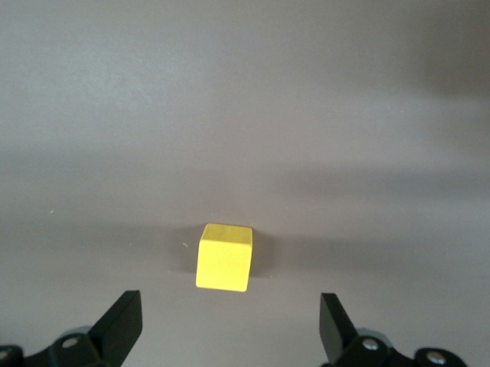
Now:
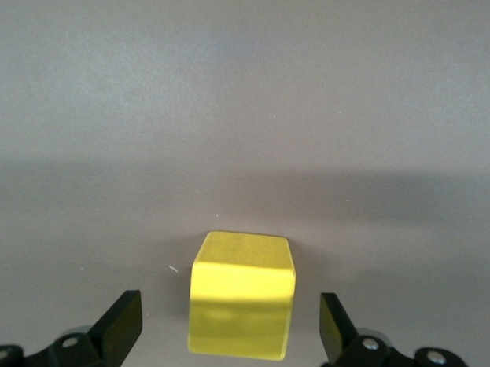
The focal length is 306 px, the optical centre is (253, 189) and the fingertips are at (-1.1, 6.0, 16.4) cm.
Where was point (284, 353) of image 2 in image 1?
[246, 287]
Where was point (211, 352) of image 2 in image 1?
[208, 286]
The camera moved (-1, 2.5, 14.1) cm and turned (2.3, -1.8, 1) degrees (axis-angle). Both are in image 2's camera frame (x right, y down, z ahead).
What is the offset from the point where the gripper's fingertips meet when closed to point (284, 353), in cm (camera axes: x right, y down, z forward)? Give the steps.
Match in image 1: (246, 287)
Lens distortion: small
With the camera's turn undone = (246, 287) rotated by (-2.3, 1.8, -1) degrees = (257, 301)
Parallax in y = 301 - 353 = -52 px
Pixels from centre = 301 - 189 = 112 px
Depth = (focal length * move down - pixels from centre * move ahead) / parallax = (306 * 2.5 - 112 * 14.1) / (-52) = (765 - 1579.2) / (-52) = -814.2 / (-52) = 15.7 cm
Right of the camera = (x - centre x) * depth / focal length = (284 - 253) * 15.7 / 306 = 1.6 cm
Down from the camera = (y - centre y) * depth / focal length = (353 - 189) * 15.7 / 306 = 8.4 cm
From the fingertips = (right, down, depth) - fingertips = (1.6, 8.4, 15.7) - (-1.1, 6.0, 16.4) = (2.7, 2.4, -0.7) cm
Would closing now pinch that exact spot? no
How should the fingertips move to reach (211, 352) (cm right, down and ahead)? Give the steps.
Match in image 1: (208, 286)
Lens distortion: small
With the camera's turn undone = (208, 286) rotated by (-2.3, 1.8, -1) degrees = (219, 300)
Parallax in y = 300 - 352 = -52 px
Pixels from centre = 300 - 189 = 111 px
Depth = (focal length * move down - pixels from centre * move ahead) / parallax = (306 * 2.5 - 111 * 14.1) / (-52) = (765 - 1565.1) / (-52) = -800.1 / (-52) = 15.4 cm
Right of the camera = (x - centre x) * depth / focal length = (211 - 253) * 15.4 / 306 = -2.1 cm
Down from the camera = (y - centre y) * depth / focal length = (352 - 189) * 15.4 / 306 = 8.2 cm
From the fingertips = (right, down, depth) - fingertips = (-2.1, 8.2, 15.4) - (-1.1, 6.0, 16.4) = (-1.0, 2.2, -1.0) cm
Would closing now pinch that exact spot? no
